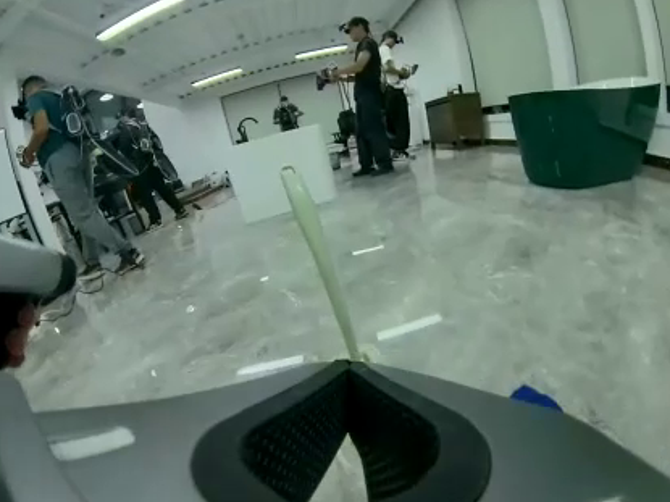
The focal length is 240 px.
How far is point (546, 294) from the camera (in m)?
0.48
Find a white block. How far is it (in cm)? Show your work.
Position in the image: (255, 163)
Edges: (233, 186), (328, 160)
Apparent span = √((328 - 233)² + (186 - 160)²) = 98 px
True span ≈ 70.6 cm
Distance from the camera = focal length · true span / apparent span = 240 · 70.6 / 98 = 172.9 cm
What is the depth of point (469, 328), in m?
0.47
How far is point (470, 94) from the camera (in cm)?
274.4
